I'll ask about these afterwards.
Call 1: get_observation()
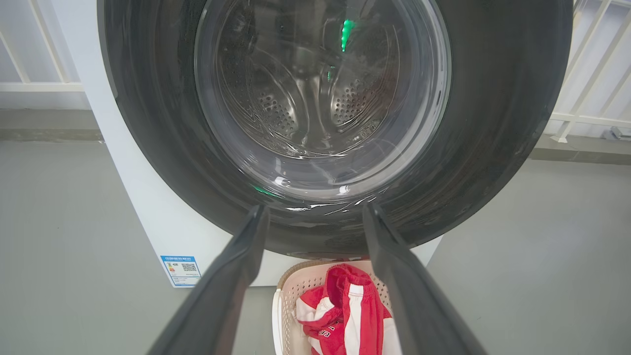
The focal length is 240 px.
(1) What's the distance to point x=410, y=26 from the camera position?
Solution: About 30.1 cm from the camera.
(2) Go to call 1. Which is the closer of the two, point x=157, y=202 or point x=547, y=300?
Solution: I'd say point x=157, y=202.
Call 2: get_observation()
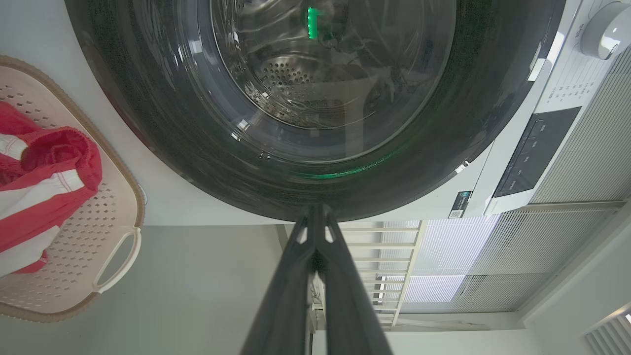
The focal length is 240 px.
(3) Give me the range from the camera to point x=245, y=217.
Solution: 46.1 cm.
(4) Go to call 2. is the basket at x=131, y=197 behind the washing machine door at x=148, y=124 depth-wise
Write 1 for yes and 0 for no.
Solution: 1
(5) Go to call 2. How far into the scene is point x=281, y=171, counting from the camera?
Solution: Estimated at 35.2 cm.
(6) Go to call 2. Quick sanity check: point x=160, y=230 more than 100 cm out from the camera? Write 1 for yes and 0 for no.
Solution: 0
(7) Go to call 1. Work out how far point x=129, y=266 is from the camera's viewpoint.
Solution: Somewhere near 59.6 cm.
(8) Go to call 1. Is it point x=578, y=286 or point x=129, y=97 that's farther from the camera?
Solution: I'd go with point x=578, y=286.
